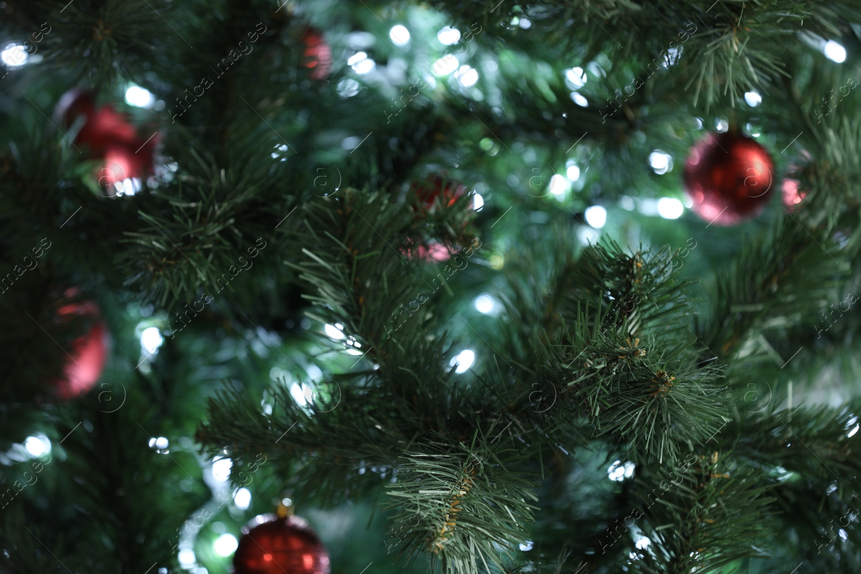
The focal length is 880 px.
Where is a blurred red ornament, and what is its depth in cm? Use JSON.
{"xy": [107, 140], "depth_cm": 47.7}
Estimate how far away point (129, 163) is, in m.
0.48
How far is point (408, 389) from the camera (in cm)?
34.0
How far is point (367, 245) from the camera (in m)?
0.34
